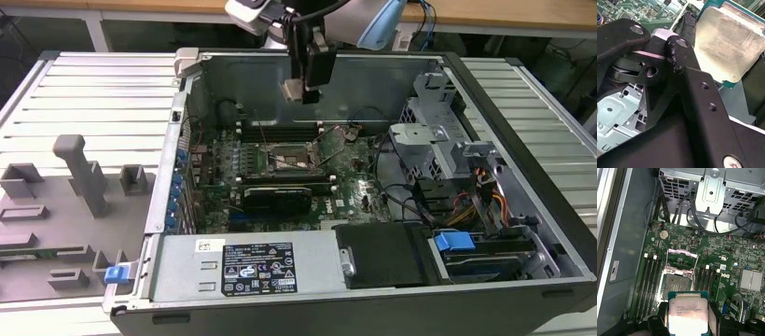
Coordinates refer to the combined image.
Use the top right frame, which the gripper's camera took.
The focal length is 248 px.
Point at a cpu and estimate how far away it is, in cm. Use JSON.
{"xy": [730, 44], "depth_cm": 14.4}
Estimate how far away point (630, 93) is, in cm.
27.9
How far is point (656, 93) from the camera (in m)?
0.107
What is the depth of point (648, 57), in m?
0.103
